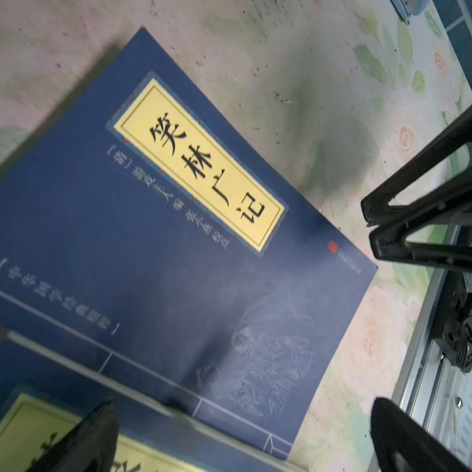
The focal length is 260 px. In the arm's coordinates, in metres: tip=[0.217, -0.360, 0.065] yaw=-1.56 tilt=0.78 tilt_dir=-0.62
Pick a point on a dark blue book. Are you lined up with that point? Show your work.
Dark blue book: pixel (141, 248)
Spot straight below the gripper: (198, 382)
Error right in the image ≈ -0.028 m
Error up in the image ≈ 0.059 m
Image right, in the arm's axes = (cos(yaw), sin(yaw)) = (cos(-1.56), sin(-1.56)) = (0.011, -1.000)
Image up, in the arm's axes = (-sin(yaw), cos(yaw)) = (1.000, 0.011)
Move = error right · image right + error up · image up = -0.028 · (0.011, -1.000) + 0.059 · (1.000, 0.011) = (0.059, 0.029) m
New position = tip + move = (0.217, -0.360) + (0.059, 0.029) = (0.276, -0.331) m
Distance to move = √(0.059² + 0.029²) = 0.066 m
Lined up (within 0.02 m)? 0.066 ≥ 0.02, so no
